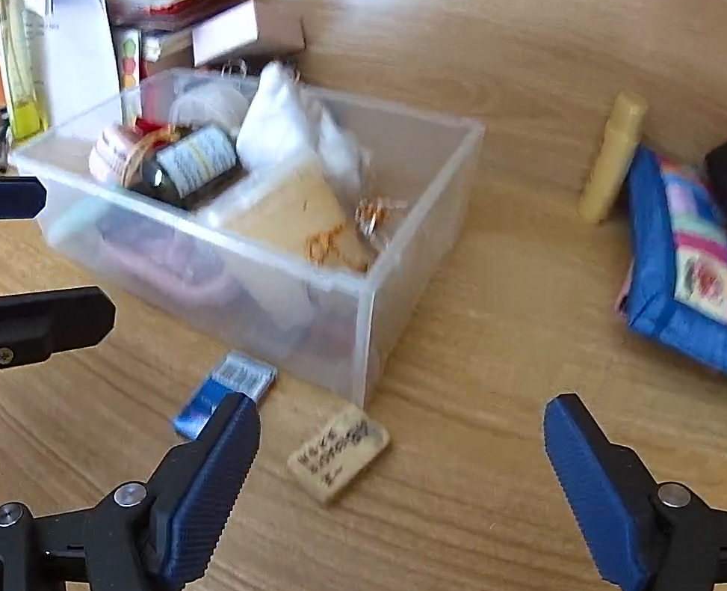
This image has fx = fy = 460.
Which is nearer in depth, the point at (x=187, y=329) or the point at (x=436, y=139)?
The point at (x=187, y=329)

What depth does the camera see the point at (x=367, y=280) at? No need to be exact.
151 mm

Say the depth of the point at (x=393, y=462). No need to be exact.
186 mm

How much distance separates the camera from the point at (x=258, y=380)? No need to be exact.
204 mm

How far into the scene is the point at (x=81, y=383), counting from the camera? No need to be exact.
199 mm

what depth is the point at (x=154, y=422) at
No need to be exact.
190 mm

